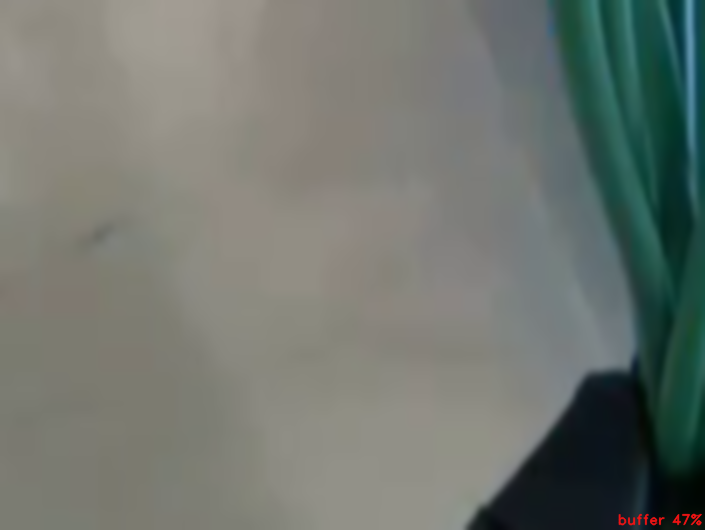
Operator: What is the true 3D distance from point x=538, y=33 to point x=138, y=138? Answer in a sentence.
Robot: Going straight from point x=538, y=33 to point x=138, y=138 covers 6.9 cm.
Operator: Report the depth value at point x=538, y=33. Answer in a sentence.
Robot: Looking through the camera, point x=538, y=33 is about 18.6 cm away.
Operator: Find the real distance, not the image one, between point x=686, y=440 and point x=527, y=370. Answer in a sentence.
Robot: The Euclidean distance from point x=686, y=440 to point x=527, y=370 measures 9.9 cm.
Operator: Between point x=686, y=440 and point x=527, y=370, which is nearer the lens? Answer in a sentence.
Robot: For point x=527, y=370 versus point x=686, y=440, closer to the camera is point x=686, y=440.
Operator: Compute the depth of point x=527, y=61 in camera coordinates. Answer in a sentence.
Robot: The image puts point x=527, y=61 at a depth of 18.6 cm.
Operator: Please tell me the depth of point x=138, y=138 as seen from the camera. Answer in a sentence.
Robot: The camera is separated from point x=138, y=138 by 15.8 cm.
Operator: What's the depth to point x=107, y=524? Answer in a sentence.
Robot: The estimated depth of point x=107, y=524 from the camera is 16.1 cm.
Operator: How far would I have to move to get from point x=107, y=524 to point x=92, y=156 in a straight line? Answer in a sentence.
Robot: The actual distance between point x=107, y=524 and point x=92, y=156 is close to 4.9 cm.
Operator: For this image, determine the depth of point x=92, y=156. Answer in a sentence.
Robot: Seen from the camera, point x=92, y=156 lies at a depth of 15.5 cm.
